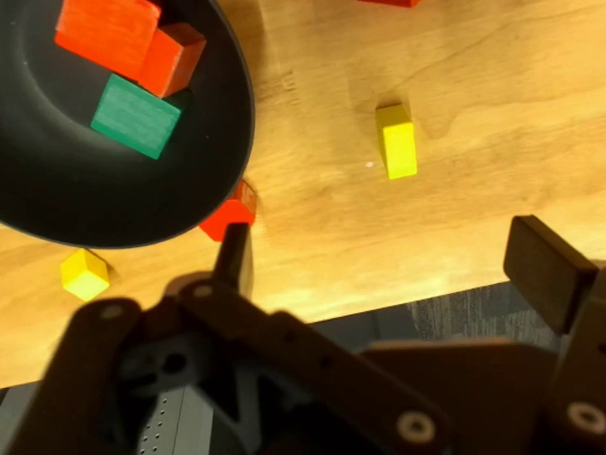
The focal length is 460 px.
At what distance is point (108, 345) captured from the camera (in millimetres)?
91

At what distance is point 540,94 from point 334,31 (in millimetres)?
139

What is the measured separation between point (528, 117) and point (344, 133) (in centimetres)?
12.1

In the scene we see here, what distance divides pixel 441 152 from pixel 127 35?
20.5 cm

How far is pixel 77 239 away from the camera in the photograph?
281 millimetres

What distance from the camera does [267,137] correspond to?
0.307 metres

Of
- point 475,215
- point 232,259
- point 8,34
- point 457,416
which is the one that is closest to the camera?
point 457,416

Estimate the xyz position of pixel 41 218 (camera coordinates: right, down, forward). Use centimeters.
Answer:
(-15.5, -0.5, 28.0)

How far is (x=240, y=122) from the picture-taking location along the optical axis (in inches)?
10.05

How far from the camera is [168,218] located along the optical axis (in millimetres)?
290

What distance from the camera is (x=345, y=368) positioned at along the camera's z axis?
7.8cm

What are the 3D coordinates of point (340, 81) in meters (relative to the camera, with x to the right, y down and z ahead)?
(0.023, -0.090, 0.287)

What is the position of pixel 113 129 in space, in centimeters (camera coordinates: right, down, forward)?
(-11.3, -5.8, 28.1)

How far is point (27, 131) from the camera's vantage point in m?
0.292

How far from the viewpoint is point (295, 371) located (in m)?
0.078

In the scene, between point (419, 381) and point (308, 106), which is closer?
point (419, 381)

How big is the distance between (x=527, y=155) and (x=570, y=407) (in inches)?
11.22

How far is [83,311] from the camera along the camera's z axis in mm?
102

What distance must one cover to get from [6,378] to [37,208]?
0.801 feet

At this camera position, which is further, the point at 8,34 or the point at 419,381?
the point at 8,34

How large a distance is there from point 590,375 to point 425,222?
11.00 inches

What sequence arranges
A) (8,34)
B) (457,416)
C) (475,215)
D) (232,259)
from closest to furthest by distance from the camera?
(457,416), (232,259), (8,34), (475,215)

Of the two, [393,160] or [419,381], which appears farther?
[393,160]
